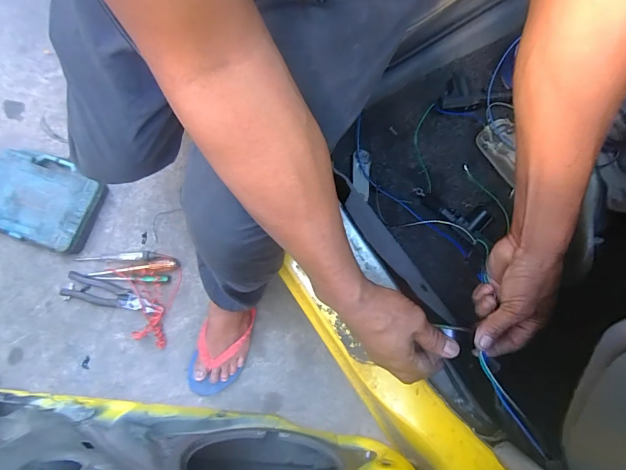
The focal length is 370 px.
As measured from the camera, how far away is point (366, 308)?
0.363 metres

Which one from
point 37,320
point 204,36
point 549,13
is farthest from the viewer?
point 37,320

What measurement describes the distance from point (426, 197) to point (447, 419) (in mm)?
335

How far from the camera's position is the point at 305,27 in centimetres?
31.9

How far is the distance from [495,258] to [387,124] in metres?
0.332

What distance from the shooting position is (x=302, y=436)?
44.1cm

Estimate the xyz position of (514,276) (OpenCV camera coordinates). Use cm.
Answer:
(20.4, 4.2, 37.9)

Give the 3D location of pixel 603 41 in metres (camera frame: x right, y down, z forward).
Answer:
(0.216, -0.144, 0.274)

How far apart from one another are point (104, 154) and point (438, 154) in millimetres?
516

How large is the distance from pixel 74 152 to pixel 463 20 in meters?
0.600

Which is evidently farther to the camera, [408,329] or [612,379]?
[408,329]

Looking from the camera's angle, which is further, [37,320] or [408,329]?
[37,320]

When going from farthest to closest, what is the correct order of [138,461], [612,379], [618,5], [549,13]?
1. [138,461]
2. [549,13]
3. [618,5]
4. [612,379]

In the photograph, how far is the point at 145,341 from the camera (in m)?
0.809

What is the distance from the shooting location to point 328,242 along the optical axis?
32.4cm

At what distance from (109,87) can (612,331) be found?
51.0cm

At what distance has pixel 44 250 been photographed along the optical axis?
0.822m

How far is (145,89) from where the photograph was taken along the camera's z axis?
435mm

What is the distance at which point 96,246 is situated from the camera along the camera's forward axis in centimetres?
81.7

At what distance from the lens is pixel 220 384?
75.6 centimetres

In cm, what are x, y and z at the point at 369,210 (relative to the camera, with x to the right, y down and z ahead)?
(8.4, -3.7, 55.0)

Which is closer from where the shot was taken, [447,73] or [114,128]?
[114,128]

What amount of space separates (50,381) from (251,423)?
1.890 feet
